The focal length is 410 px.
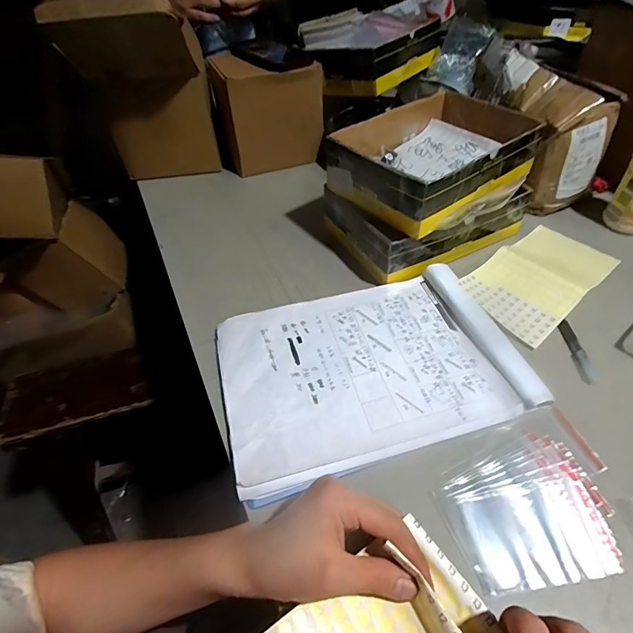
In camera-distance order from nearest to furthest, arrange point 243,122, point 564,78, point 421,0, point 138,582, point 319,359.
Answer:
point 138,582 → point 319,359 → point 564,78 → point 243,122 → point 421,0

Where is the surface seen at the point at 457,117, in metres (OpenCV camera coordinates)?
(0.220, -0.310, 0.617)

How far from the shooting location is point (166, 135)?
68.5 cm

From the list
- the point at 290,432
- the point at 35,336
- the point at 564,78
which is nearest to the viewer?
the point at 290,432

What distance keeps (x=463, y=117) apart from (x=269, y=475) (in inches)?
22.59

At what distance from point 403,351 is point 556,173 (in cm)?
38.2

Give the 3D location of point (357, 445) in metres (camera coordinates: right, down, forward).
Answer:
(0.039, 0.121, 0.382)

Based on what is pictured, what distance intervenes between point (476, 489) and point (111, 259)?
2.732 feet

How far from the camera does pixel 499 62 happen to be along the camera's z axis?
1.949 feet

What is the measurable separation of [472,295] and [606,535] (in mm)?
273

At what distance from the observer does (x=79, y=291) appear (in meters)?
0.882

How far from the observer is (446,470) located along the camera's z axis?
369 millimetres

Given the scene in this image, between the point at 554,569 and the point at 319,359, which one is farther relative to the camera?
the point at 319,359

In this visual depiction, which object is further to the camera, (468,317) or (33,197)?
(33,197)

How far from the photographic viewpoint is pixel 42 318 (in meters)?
0.889

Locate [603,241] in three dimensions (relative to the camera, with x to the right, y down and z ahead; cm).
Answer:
(45.7, -11.9, 62.1)

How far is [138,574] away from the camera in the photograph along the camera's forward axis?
0.316 meters

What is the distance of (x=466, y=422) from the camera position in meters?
0.396

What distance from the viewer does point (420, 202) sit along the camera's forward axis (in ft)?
1.473

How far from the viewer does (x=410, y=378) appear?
43.5 cm

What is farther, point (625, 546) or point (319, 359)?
point (319, 359)

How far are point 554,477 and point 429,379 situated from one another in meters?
0.142
